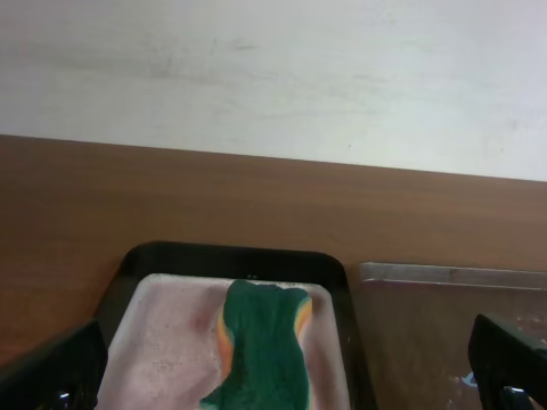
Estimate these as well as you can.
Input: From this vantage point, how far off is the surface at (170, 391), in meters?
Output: 0.251
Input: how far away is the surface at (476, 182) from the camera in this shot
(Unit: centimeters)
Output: 61.7
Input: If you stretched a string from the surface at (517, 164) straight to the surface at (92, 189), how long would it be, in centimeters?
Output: 68.6
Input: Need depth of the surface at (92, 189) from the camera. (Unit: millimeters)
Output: 486
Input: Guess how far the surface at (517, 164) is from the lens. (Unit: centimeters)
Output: 63.4
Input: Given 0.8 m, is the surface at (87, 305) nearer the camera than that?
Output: Yes
